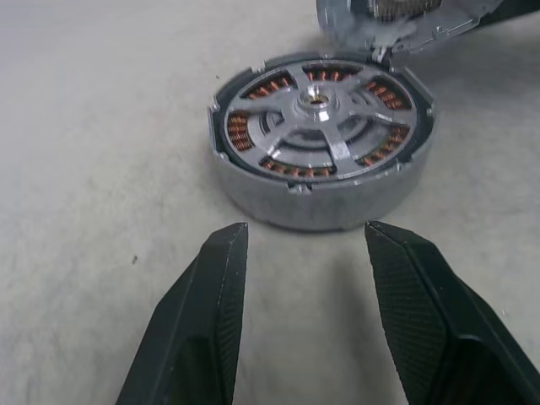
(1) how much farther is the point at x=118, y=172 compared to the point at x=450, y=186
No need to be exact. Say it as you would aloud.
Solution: Three centimetres.
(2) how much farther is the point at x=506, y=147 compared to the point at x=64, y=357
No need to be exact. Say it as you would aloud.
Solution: Four centimetres.
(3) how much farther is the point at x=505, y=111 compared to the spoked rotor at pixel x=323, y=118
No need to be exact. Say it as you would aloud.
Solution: Two centimetres.
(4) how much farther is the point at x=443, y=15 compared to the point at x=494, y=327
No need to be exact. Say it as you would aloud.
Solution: Nine centimetres.
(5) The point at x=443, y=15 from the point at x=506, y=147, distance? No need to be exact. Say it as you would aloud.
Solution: Seven centimetres.
